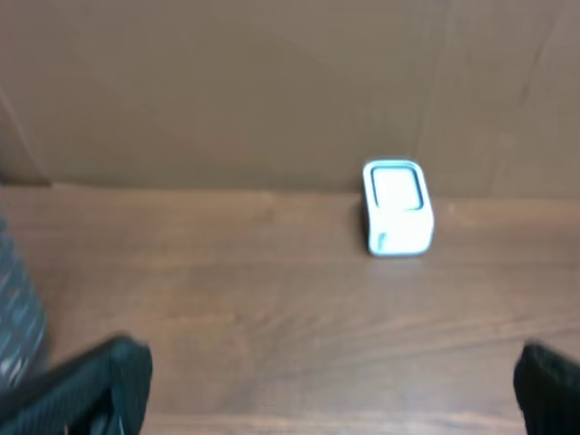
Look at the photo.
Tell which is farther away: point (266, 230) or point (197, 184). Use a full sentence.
Of the two, point (266, 230) and point (197, 184), the farther is point (197, 184).
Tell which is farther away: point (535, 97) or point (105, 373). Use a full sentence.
Of the two, point (535, 97) and point (105, 373), the farther is point (535, 97).
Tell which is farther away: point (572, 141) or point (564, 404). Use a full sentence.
Of the two, point (572, 141) and point (564, 404), the farther is point (572, 141).
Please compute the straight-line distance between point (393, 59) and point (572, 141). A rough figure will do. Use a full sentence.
The Euclidean distance from point (393, 59) to point (572, 141) measures 33cm.
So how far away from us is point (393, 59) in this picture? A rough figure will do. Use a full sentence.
Along the camera's viewing axis, point (393, 59) is 53cm out.
